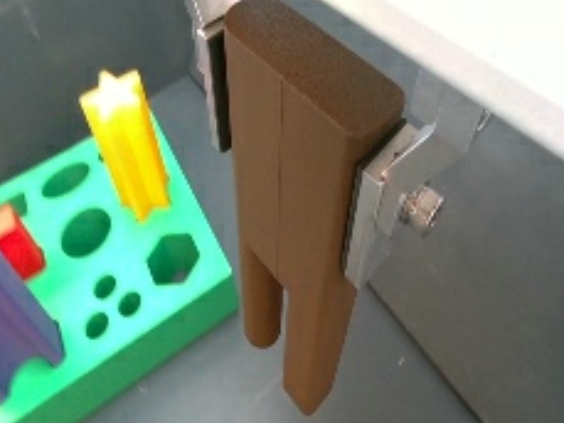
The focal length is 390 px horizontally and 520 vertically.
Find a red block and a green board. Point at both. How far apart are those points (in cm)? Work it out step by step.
Red block: at (3, 227), depth ~ 33.8 cm
Green board: at (124, 293), depth ~ 36.1 cm
Difference across the image ~ 10.9 cm
Depth difference = 36.1 - 33.8 = 2.3 cm
Total distance = sqrt(difference across the image**2 + depth difference**2) = sqrt(10.9**2 + 2.3**2) = 11.1 cm
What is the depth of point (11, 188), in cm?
43.5
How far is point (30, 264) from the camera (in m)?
0.37
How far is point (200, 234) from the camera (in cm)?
38.8
